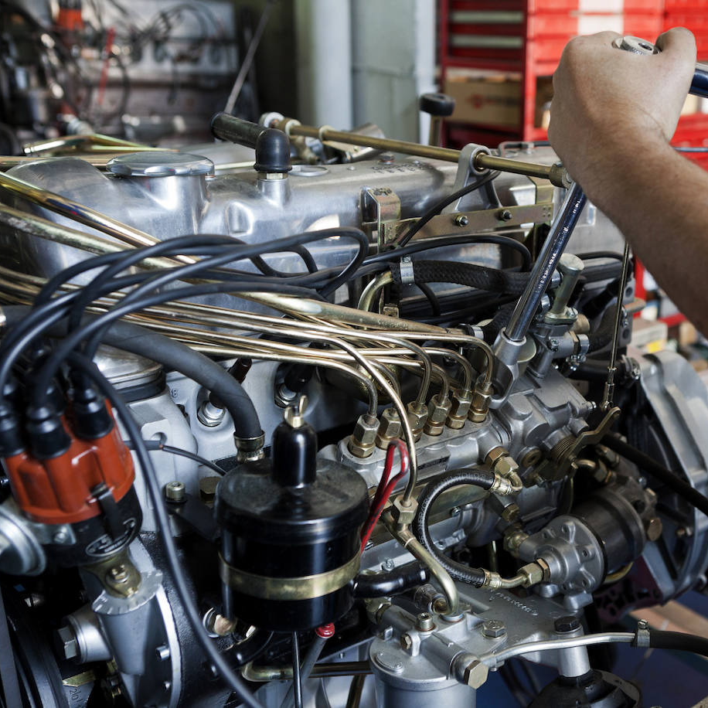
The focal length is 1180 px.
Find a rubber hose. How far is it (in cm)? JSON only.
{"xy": [173, 362], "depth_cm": 82.5}
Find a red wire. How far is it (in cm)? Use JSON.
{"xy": [385, 488], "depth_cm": 86.7}
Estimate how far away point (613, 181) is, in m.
0.767
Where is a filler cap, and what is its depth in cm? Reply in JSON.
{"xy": [159, 165], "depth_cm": 91.9}
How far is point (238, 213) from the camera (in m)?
0.988
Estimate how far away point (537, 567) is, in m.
1.027
